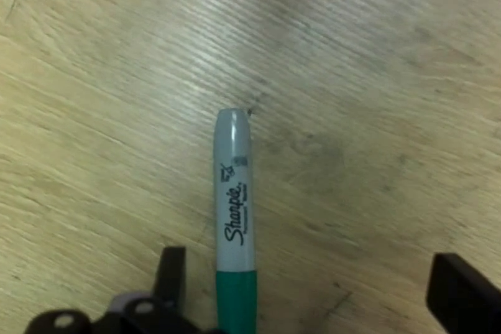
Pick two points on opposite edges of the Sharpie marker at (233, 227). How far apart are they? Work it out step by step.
Actual size ≈ 2.0 cm
Edge pixels: (216, 228), (253, 227)
Apparent size = √((253 - 216)² + (228 - 227)²) = 37 px
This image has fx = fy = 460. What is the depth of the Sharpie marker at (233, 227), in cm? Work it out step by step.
Depth = focal length · actual size / apparent size = 460 · 2.0 / 37 = 24.9 cm
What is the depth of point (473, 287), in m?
0.13
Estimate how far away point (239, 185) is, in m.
0.24
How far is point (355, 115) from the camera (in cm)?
25.1
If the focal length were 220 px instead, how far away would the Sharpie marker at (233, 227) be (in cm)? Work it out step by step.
Depth = focal length · actual size / apparent size = 220 · 2.0 / 37 = 11.9 cm
